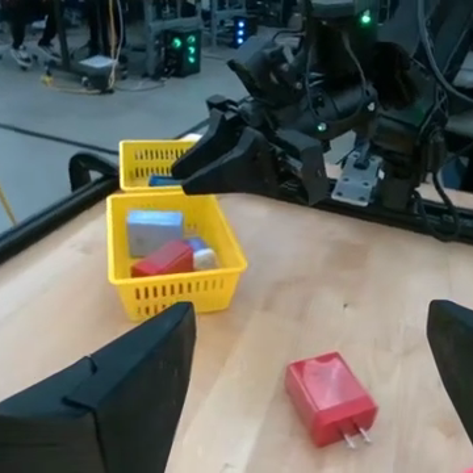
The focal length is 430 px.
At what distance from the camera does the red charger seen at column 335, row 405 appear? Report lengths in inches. Maybe 11.4 in.
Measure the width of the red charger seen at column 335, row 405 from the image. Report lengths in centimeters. Best guess: 4.7 cm.
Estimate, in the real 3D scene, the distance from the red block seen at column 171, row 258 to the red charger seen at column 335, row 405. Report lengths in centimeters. approx 19.0 cm
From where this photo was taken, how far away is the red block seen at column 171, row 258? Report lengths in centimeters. It's about 38.4 cm away.
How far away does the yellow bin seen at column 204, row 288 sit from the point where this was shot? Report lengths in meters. Estimated at 0.364 m.
